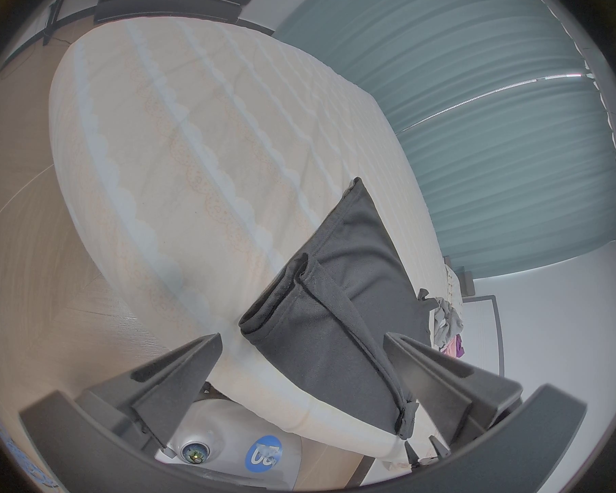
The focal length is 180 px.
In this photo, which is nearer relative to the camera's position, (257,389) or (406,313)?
(257,389)

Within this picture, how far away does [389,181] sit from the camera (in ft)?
1.671

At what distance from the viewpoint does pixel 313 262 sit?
0.609 ft

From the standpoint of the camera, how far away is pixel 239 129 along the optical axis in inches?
6.23

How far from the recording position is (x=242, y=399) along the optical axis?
11.0 cm

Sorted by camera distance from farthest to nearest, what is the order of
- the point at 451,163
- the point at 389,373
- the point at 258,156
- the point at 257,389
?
the point at 451,163
the point at 389,373
the point at 258,156
the point at 257,389

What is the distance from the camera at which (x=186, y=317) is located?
0.336 ft

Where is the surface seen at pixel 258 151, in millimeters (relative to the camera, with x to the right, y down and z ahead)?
(-52, -101, 171)

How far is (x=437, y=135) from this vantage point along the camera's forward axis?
111.2cm

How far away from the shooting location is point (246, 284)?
13.6 centimetres

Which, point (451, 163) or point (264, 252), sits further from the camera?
point (451, 163)

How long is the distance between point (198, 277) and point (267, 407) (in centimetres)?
13.2

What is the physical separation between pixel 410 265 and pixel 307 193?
0.418 metres

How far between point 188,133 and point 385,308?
0.359 meters

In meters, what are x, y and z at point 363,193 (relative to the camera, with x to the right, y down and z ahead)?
(0.097, -0.094, 0.300)

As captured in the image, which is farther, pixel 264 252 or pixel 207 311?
pixel 264 252

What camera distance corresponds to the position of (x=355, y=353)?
20.2cm

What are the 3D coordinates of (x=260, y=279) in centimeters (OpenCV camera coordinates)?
(-4.0, 2.8, 14.5)

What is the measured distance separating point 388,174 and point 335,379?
1.889ft

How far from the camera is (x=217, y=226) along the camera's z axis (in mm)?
128

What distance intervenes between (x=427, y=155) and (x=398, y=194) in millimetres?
1165

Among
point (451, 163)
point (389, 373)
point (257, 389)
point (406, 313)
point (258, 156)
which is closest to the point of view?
point (257, 389)

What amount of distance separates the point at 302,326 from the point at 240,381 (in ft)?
0.240
